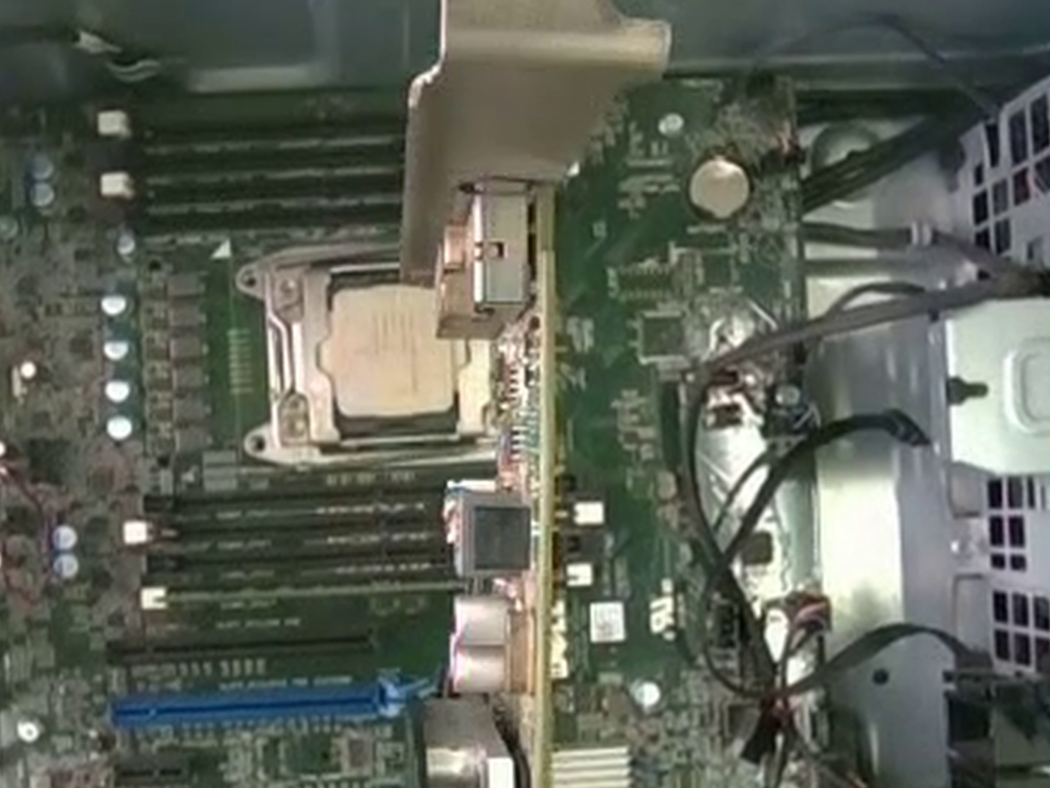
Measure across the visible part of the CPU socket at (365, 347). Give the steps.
Physical size ~ 7.0 cm
Edge pixels: (362, 248), (370, 456)
Size in pixels = sqrt((370 - 362)**2 + (456 - 248)**2) = 208 px
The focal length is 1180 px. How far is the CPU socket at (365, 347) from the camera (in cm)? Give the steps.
Depth = focal length * physical size / size in pixels = 1180 * 7.0 / 208 = 39.7 cm
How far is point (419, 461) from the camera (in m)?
0.397
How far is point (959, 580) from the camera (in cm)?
41.9
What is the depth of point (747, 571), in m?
0.402
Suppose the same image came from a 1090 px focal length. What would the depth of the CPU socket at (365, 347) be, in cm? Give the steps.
Depth = focal length * physical size / size in pixels = 1090 * 7.0 / 208 = 36.7 cm
